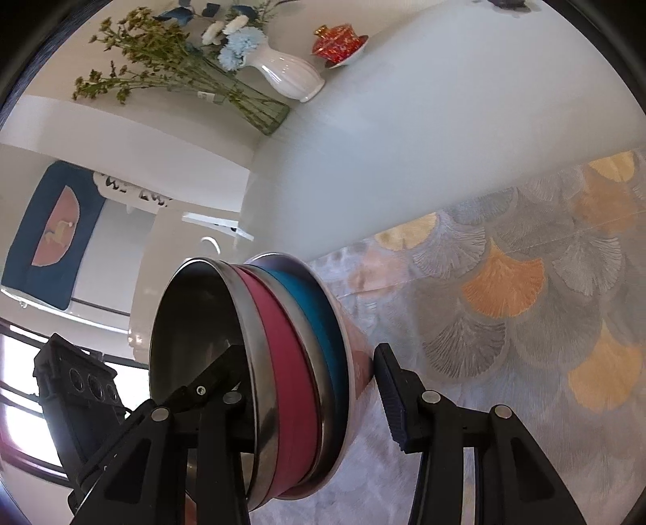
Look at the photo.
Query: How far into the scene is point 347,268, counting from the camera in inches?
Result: 8.6 inches.
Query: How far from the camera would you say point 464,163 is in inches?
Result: 6.1 inches.
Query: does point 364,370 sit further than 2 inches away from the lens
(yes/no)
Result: Yes.
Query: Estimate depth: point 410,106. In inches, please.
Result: 8.3 inches.
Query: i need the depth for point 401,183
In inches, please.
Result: 7.8 inches.
